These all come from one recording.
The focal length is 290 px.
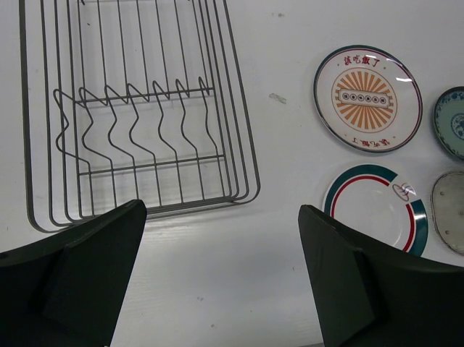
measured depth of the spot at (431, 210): 472 millimetres
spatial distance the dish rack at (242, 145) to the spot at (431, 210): 335 millimetres
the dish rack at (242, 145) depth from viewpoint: 453 millimetres
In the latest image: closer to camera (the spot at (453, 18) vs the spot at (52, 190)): The spot at (52, 190)
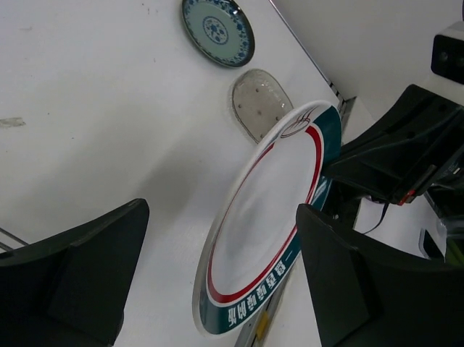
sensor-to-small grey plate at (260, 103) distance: 525 millimetres
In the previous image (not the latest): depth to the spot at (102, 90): 440 millimetres
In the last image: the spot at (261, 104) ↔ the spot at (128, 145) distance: 268 millimetres
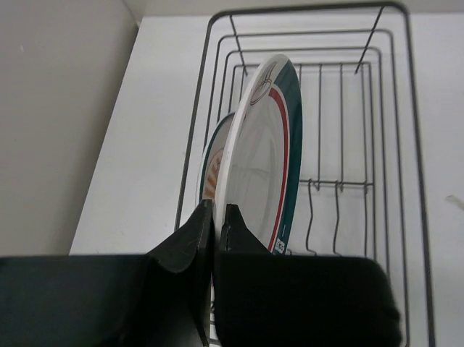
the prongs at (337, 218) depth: 385 millimetres
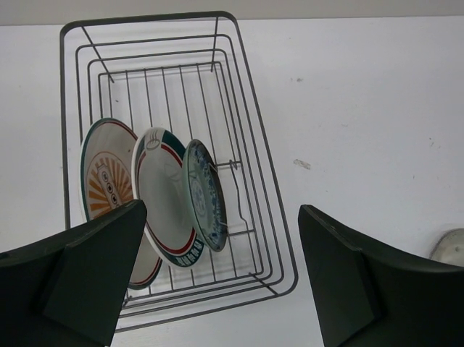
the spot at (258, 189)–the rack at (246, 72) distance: 222 millimetres
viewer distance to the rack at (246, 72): 526 millimetres
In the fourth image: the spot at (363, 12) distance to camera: 579 millimetres
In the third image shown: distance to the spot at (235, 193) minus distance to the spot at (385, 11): -294 millimetres
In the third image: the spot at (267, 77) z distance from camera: 167 millimetres
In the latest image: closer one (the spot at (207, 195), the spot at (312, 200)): The spot at (207, 195)
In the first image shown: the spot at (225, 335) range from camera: 390 millimetres
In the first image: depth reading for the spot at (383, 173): 469 millimetres
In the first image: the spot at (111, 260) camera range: 110 millimetres
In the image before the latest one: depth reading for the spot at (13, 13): 346 millimetres
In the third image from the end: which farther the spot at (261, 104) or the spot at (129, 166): The spot at (261, 104)
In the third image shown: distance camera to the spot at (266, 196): 216 millimetres
